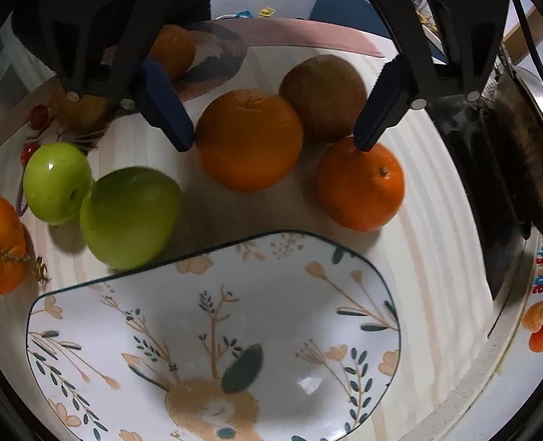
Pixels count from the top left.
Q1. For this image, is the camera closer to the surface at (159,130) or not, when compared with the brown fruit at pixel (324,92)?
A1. no

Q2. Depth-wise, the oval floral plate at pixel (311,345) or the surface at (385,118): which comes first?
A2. the surface at (385,118)

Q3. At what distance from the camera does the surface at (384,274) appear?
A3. 15 cm

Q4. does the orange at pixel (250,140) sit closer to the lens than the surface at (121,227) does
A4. no

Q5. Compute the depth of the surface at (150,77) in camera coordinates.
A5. 6 cm

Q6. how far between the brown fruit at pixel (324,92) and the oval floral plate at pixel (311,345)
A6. 16 cm

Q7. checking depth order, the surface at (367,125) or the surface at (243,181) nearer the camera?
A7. the surface at (367,125)

